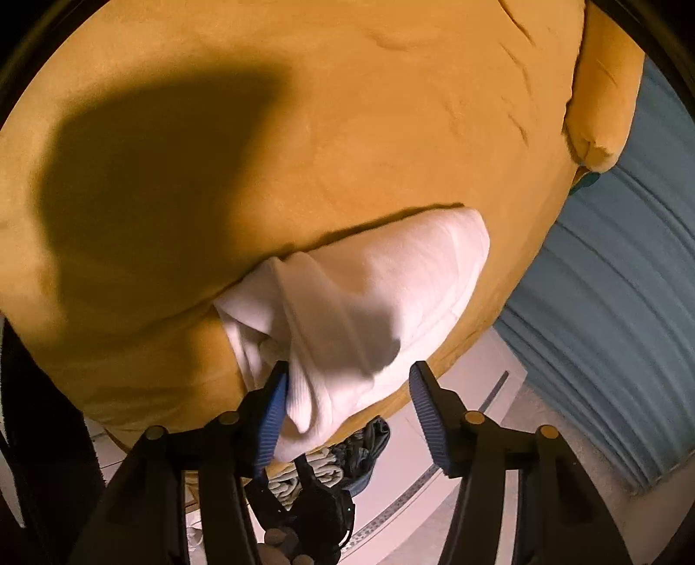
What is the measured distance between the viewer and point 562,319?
3.667ft

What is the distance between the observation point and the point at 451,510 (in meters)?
0.760

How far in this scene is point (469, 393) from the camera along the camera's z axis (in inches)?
47.53

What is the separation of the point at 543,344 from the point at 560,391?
35.3cm

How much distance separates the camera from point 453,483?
847mm

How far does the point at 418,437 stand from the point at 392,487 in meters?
0.237

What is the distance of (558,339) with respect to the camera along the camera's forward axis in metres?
1.162

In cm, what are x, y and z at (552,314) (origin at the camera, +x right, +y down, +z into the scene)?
(118.4, 7.9, 116.7)

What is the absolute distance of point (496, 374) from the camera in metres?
1.335

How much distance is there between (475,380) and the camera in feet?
4.166

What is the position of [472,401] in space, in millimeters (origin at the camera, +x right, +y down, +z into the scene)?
(670, 508, 1179)

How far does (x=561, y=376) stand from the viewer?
46.28 inches

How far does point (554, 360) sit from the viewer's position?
1204 mm

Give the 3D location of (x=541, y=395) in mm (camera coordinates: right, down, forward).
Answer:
(1307, 613, 1322)
